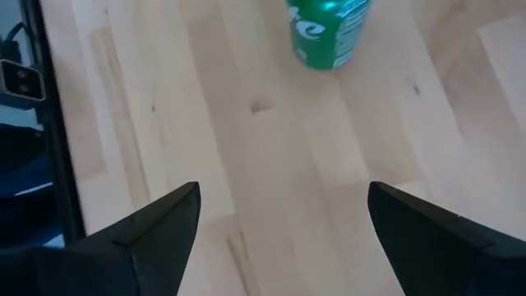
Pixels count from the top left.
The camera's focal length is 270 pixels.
- camera depth of the can @ column 329, row 33 (meters): 0.198
- planar end effector move to the can @ column 329, row 33 (meters): right by 0.039, then up by 0.066
